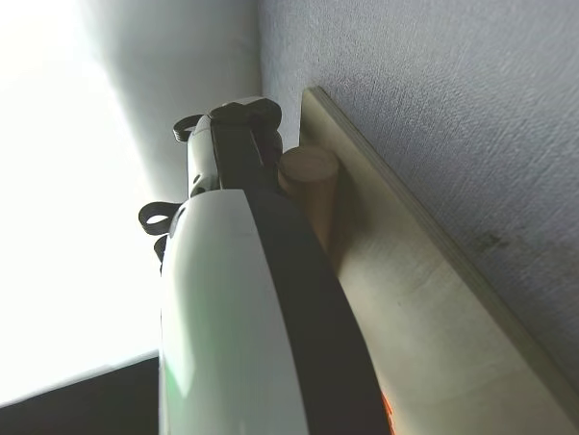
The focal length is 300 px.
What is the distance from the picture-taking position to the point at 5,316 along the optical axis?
32.7 cm

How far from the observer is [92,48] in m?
0.19

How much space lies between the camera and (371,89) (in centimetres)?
11.5

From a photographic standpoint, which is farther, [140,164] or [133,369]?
[133,369]

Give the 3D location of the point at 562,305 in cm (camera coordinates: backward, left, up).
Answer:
(-6.6, -6.5, -2.1)

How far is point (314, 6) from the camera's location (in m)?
0.14

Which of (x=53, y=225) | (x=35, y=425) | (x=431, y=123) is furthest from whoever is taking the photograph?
(x=35, y=425)

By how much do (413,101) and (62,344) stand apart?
50.1cm

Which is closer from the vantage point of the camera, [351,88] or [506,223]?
[506,223]

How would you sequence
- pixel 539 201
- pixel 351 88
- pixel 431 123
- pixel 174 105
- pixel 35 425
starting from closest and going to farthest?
pixel 539 201 < pixel 431 123 < pixel 351 88 < pixel 174 105 < pixel 35 425

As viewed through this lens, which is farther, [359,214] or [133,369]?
[133,369]

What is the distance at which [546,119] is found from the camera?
0.201 feet

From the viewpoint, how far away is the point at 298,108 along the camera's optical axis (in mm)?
181

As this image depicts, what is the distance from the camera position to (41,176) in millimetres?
238

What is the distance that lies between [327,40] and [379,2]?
38 mm

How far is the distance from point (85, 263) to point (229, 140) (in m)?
0.28

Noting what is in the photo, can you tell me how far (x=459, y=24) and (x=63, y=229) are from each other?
325 mm

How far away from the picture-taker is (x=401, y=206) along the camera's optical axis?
0.347 feet

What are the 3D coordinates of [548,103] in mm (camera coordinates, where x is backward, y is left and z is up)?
(-60, -53, 24)

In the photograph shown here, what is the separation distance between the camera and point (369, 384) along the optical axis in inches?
2.01

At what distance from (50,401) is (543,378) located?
0.64 m

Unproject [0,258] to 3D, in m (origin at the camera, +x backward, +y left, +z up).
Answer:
(-0.277, 0.269, -0.038)

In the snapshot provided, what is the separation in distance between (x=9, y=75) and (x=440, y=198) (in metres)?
0.25
